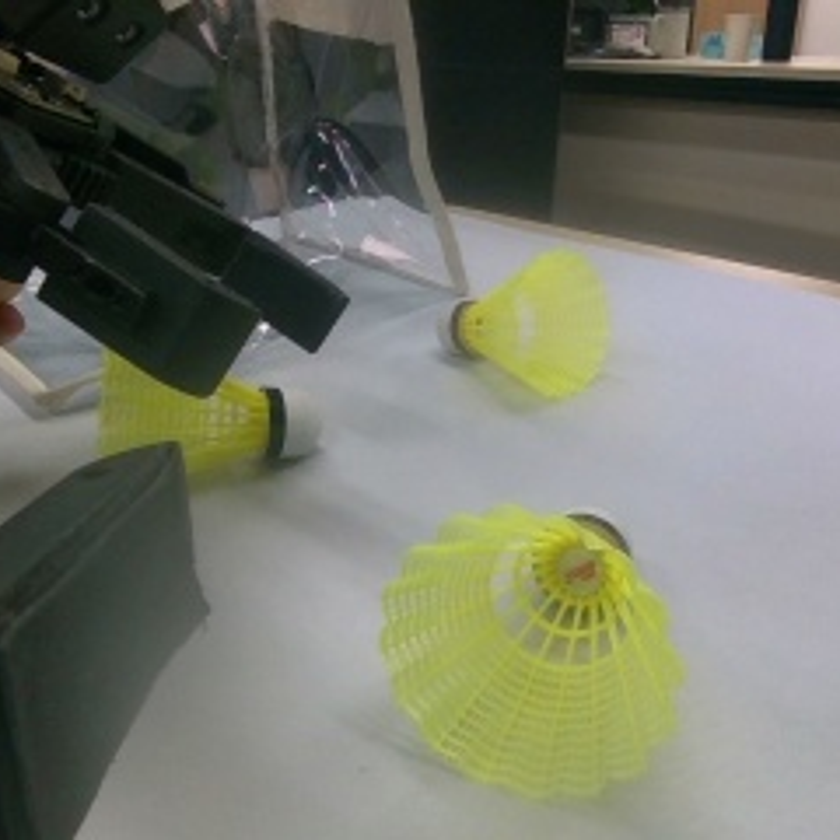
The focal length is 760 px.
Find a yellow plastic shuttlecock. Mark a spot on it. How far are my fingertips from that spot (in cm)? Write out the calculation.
Where the fingertips would meet: at (538, 463), depth ≈ 11.2 cm
Yellow plastic shuttlecock: at (537, 673), depth ≈ 18.6 cm
Forward = object depth − fingertip depth = 18.6 − 11.2 = 7.4 cm
Right of the fingertips ≈ 0.6 cm
Down from the fingertips ≈ 5.6 cm
Distance = √(forward² + right² + down²) = √(7.4² + 0.6² + 5.6²) = 9.3 cm
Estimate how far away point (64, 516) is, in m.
0.07
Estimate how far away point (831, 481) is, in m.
0.27
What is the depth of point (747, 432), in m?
0.31
